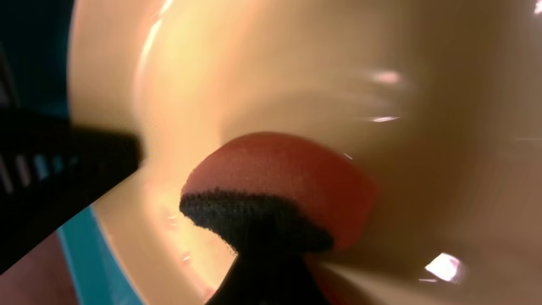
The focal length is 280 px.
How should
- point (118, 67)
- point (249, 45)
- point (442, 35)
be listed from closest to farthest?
point (442, 35), point (249, 45), point (118, 67)

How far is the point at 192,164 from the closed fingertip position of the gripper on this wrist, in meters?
0.044

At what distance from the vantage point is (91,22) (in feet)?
0.345

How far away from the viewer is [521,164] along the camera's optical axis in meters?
0.061

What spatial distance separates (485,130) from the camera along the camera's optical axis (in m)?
0.063

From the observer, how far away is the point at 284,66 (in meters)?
0.080

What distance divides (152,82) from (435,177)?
99mm

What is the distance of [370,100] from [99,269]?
0.206 metres

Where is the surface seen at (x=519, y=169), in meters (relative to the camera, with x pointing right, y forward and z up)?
(0.057, 0.061, -0.004)

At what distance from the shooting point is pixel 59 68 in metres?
0.130

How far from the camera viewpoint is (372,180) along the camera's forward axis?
80mm

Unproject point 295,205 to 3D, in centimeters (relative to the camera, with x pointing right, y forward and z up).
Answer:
(0.8, 8.0, -1.6)

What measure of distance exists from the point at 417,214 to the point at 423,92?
35mm

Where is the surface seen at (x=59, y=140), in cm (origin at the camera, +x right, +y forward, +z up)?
(-7.0, 9.2, 0.4)

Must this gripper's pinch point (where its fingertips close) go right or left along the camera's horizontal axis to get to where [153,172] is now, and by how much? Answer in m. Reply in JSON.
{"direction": "left", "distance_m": 0.050}

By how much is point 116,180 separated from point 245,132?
5.9cm

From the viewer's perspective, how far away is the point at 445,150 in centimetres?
6.9

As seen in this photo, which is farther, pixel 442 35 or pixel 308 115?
pixel 308 115

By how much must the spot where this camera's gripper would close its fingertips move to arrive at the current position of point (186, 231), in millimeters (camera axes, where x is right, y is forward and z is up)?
(-36, 28, -1)

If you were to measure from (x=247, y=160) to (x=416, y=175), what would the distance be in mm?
50

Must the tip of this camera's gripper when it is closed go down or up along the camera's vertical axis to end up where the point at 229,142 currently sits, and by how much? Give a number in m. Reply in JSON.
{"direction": "up", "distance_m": 0.038}

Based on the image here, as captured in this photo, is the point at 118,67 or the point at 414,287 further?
the point at 118,67

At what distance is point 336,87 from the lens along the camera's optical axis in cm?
7.6

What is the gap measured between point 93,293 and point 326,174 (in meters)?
0.202

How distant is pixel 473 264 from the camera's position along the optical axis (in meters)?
0.074

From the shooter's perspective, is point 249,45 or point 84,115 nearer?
point 249,45

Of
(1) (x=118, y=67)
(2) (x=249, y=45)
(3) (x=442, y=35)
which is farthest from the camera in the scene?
(1) (x=118, y=67)
